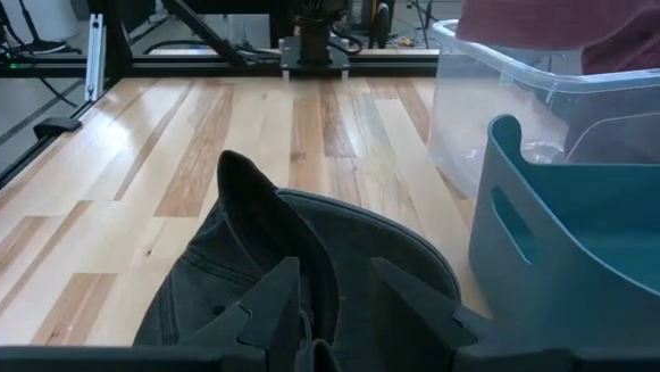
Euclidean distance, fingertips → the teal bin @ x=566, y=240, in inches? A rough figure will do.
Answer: 5
